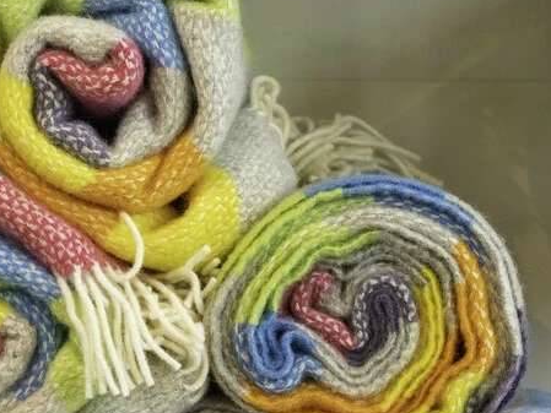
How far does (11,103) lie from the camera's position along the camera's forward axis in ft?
2.81

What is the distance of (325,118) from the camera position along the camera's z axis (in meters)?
1.19

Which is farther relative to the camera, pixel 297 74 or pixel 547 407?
pixel 297 74

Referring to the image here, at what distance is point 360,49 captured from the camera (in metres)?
1.20

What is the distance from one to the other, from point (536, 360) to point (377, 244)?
35 cm

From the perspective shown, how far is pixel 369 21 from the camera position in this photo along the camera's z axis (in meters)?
1.20

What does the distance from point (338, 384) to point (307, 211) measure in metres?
0.12

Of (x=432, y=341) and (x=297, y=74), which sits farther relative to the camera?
(x=297, y=74)

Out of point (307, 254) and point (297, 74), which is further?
point (297, 74)

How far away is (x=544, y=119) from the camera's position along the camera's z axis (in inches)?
48.1

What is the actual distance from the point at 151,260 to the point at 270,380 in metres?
0.11

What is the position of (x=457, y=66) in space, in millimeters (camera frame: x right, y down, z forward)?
(161, -124, 1212)

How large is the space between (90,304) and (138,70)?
16 cm

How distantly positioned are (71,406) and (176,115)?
207 mm

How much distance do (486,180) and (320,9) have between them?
0.21 meters

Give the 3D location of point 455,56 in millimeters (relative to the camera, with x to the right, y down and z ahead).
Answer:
(160, -133, 1212)

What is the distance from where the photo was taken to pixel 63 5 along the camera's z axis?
2.94 ft

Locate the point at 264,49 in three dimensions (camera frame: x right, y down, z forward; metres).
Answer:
(-0.01, -0.14, 1.19)

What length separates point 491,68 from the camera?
1216mm

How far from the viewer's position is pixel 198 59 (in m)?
0.88

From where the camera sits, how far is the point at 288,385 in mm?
885
